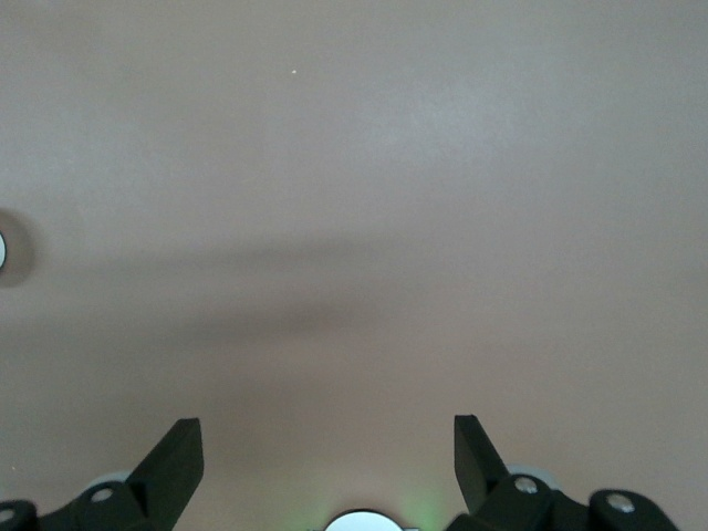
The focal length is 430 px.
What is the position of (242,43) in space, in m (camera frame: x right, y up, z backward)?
(-0.151, 0.297, -0.564)

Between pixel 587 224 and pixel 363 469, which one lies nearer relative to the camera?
pixel 587 224

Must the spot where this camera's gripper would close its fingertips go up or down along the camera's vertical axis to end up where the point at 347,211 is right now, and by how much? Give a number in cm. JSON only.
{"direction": "up", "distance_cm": 13.7}

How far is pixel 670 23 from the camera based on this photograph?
1.745 ft

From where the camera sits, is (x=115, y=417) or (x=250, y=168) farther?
(x=115, y=417)

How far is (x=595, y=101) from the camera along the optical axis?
55.5cm

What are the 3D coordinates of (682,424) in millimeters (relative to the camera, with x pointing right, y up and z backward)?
(493, -238, -643)

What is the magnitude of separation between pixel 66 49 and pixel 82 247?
27.4cm

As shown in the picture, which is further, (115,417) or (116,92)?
(115,417)

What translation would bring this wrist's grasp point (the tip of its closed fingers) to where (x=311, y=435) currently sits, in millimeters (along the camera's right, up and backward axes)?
(-61, -208, -517)

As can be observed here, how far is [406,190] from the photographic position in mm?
592

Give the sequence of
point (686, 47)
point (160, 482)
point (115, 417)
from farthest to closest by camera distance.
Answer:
point (115, 417) > point (686, 47) > point (160, 482)

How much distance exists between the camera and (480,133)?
1.875 feet

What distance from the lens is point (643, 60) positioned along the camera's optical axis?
0.542 meters

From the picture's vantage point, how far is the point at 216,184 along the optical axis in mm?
605

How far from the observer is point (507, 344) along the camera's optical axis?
63.1 cm

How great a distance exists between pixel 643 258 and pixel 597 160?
0.153 m

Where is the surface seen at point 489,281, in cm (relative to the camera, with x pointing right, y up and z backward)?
(19.0, -2.0, -61.3)

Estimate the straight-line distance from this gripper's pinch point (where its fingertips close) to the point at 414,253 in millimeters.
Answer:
463

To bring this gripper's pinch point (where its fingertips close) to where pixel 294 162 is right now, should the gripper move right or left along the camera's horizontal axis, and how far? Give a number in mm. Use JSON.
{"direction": "left", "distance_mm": 75}

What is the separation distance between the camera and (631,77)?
547 mm

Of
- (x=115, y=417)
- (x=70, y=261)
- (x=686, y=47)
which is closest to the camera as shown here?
(x=686, y=47)

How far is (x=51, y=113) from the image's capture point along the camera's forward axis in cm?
59.6

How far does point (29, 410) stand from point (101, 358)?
6.54 inches

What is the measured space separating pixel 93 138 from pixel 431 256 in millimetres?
508

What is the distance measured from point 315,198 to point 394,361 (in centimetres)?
26.8

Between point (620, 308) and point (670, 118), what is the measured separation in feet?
0.857
